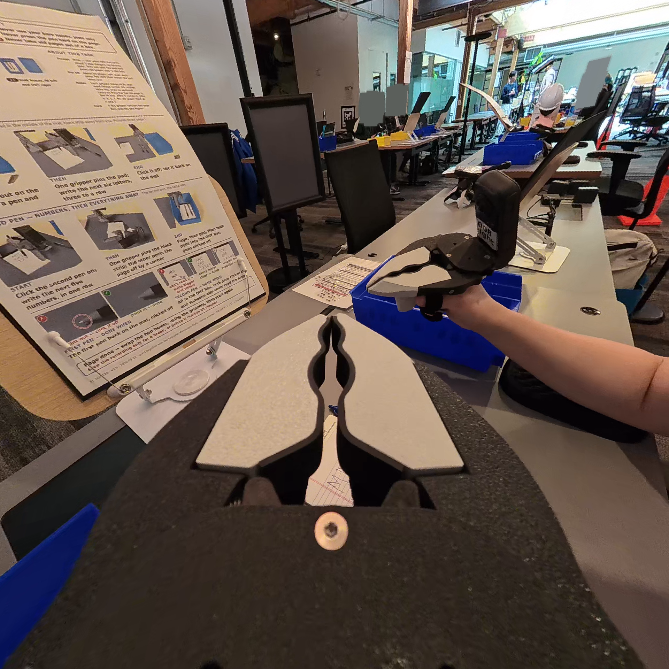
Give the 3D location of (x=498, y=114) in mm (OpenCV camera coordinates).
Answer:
(1061, -1430, 1821)

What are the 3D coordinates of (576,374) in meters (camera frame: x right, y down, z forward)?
(0.324, 0.054, 0.375)

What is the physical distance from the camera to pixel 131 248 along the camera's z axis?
1.176 feet

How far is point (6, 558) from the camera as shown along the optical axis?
1.083 feet

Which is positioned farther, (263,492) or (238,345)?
(238,345)

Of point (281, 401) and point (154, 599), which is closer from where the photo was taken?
point (154, 599)

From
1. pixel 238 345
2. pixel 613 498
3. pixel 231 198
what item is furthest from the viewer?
pixel 231 198

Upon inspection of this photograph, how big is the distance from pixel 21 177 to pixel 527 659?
482 mm

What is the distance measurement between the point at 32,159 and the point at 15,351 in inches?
8.05

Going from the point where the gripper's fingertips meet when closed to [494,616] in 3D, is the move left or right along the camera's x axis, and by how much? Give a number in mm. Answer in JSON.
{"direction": "right", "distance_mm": 24}

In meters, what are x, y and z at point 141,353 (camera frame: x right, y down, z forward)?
(-0.250, 0.025, 0.363)

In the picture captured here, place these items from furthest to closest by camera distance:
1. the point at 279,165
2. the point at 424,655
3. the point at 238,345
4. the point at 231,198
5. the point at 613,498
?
the point at 231,198 > the point at 279,165 > the point at 238,345 > the point at 613,498 > the point at 424,655

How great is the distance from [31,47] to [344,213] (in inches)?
41.61

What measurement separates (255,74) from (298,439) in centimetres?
662.9

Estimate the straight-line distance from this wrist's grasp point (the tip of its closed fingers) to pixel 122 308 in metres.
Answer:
0.336

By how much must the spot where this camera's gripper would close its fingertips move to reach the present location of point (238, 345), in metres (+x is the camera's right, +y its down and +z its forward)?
(-0.211, 0.032, 0.476)

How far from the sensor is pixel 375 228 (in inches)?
56.70

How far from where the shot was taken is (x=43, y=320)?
0.302m

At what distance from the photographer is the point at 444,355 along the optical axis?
525mm

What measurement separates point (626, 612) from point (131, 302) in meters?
0.612

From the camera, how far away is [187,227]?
407mm

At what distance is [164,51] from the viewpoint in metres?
2.171

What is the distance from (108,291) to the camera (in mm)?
341

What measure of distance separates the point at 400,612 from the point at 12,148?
486 mm

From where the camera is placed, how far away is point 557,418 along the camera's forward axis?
41.5cm

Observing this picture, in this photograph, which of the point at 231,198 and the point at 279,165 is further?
the point at 231,198

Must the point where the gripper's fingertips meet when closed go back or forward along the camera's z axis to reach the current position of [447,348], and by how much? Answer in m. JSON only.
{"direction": "forward", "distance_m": 0.368}
